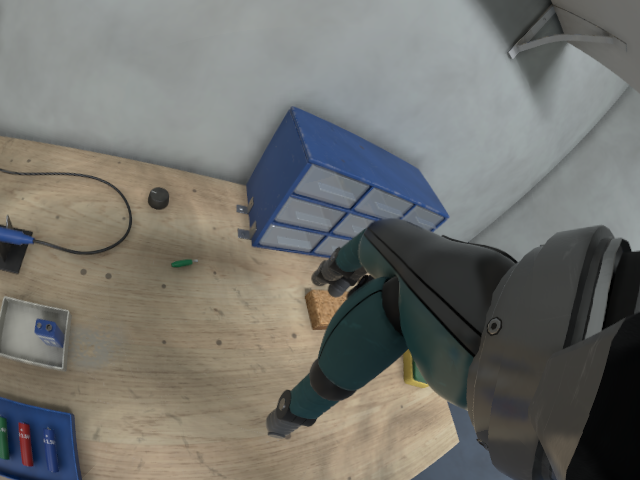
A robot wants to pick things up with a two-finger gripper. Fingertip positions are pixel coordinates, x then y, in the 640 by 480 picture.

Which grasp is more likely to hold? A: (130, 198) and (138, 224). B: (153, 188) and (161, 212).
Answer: B

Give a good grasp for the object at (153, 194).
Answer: [[142, 197], [174, 203]]

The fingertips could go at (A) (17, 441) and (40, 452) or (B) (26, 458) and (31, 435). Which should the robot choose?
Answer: A

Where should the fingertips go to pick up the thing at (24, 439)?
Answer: [[15, 440], [41, 447]]

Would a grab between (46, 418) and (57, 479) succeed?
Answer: Yes

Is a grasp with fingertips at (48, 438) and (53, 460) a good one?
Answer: No

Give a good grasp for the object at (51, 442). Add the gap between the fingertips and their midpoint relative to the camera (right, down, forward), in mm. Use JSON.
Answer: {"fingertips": [[39, 447], [66, 451]], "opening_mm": 36, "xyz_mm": [-278, 218, 119]}

